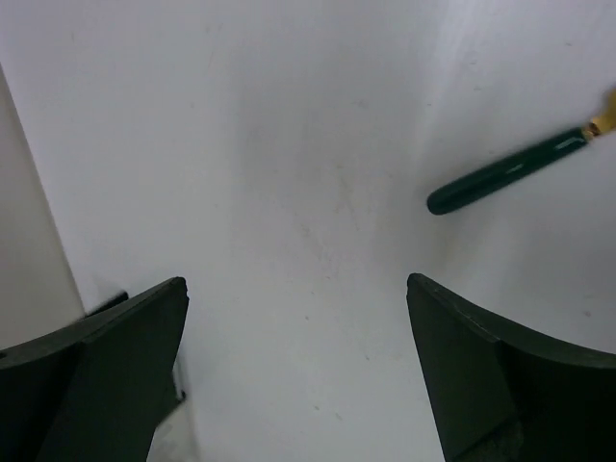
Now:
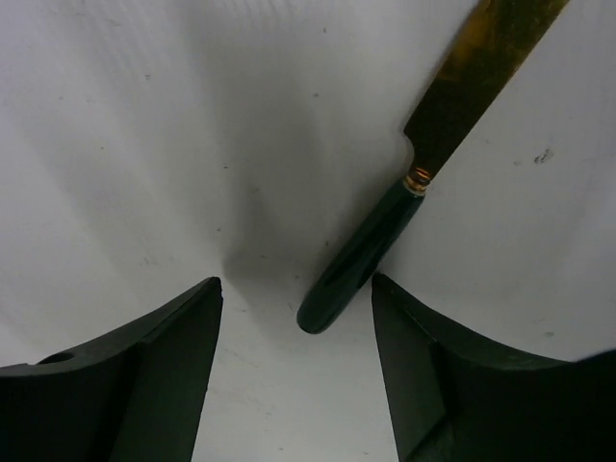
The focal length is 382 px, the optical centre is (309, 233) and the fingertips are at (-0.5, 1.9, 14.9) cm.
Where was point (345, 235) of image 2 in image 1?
[513, 149]
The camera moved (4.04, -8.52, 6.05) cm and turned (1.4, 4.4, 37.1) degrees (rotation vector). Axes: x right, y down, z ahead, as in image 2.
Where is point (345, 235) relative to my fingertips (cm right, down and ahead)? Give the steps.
Match in image 1: (513, 149)
Lens distortion: small
Without the rotation = (513, 149) rotated by (-1.4, -4.4, -37.1) degrees = (393, 68)
Shift in y = 68 − 235 = -167 px
Pixels from centre = 68 − 233 = -165 px
Depth = (focal length × move down − pixels from centre × move ahead) / shift = (382 × (-8.52) − (-165) × 6.05) / (-167) = (-3254.64 − (-998.25)) / (-167) = -2256.39 / (-167) = 13.5 cm
Right of the camera = (x − centre x) × depth / focal length = (345 − 309) × 13.5 / 382 = 1.3 cm
Down from the camera = (y − centre y) × depth / focal length = (235 − 233) × 13.5 / 382 = 0.1 cm
From the fingertips = (right, down, depth) − fingertips = (1.3, 0.1, 13.5) − (-0.5, 1.9, 14.9) = (1.8, -1.8, -1.4) cm
Between the fingers? no
